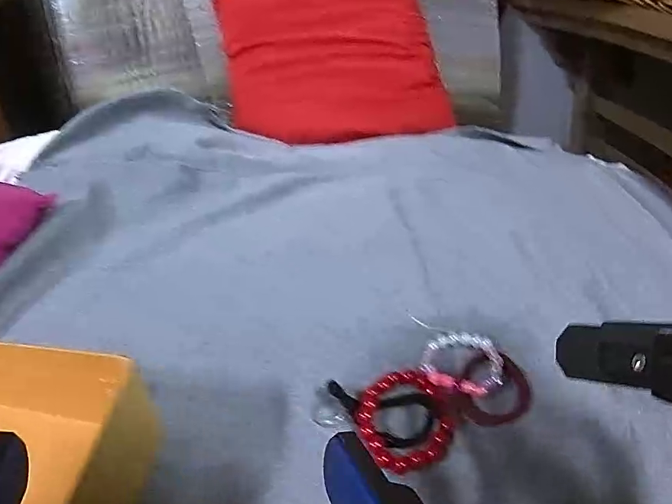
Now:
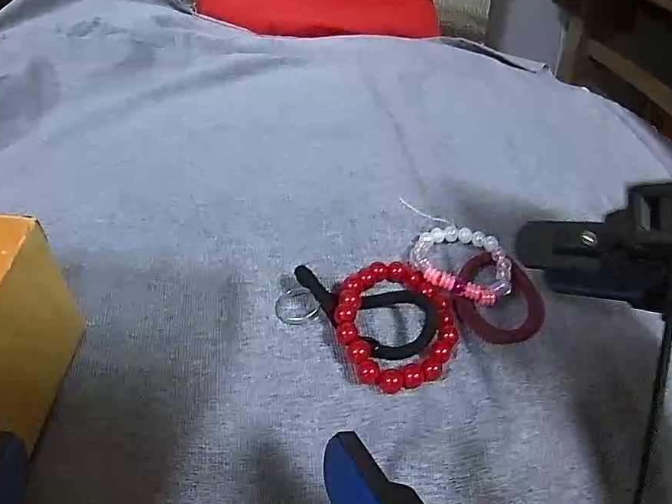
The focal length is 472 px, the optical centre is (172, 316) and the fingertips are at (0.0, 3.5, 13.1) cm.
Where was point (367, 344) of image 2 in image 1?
[383, 438]
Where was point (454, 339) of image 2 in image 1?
[452, 428]
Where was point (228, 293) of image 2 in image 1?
[274, 403]
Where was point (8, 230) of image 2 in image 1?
[108, 366]
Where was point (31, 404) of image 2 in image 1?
[124, 502]
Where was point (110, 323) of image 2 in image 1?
[179, 434]
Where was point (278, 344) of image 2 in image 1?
[313, 443]
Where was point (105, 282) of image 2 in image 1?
[174, 399]
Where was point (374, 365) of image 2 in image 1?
[387, 454]
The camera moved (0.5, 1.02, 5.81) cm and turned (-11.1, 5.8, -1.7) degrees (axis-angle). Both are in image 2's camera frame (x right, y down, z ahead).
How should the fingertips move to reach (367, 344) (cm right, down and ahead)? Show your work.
In image 1: (383, 438)
Lens distortion: too large to triangulate
Depth ≈ 17.2 cm
Right of the camera ≈ 7.6 cm
Down from the camera ≈ 1.1 cm
From the fingertips = (right, down, depth) − fingertips = (7.6, 1.1, 17.2) − (0.0, 3.5, 13.1) = (7.6, -2.4, 4.1) cm
Between the fingers? no
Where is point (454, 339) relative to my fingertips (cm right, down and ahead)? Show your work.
In image 1: (452, 428)
Lens distortion: too large to triangulate
Depth ≈ 16.9 cm
Right of the camera ≈ 11.6 cm
Down from the camera ≈ 1.0 cm
From the fingertips = (right, down, depth) − fingertips = (11.6, 1.0, 16.9) − (0.0, 3.5, 13.1) = (11.6, -2.5, 3.8) cm
Between the fingers? no
